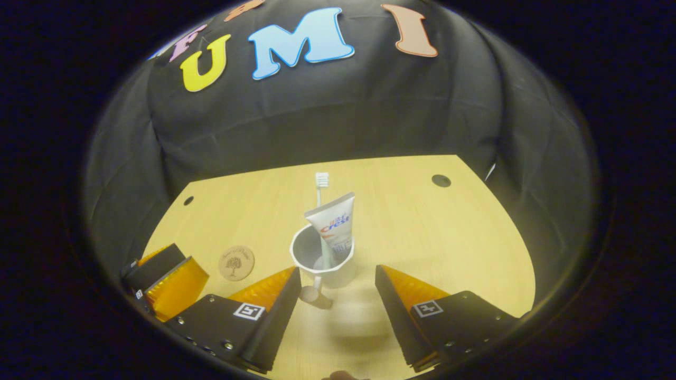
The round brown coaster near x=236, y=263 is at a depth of 26.5 cm.
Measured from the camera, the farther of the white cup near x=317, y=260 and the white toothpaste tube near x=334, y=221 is the white cup.
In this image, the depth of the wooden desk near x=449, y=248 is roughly 24.2 cm.
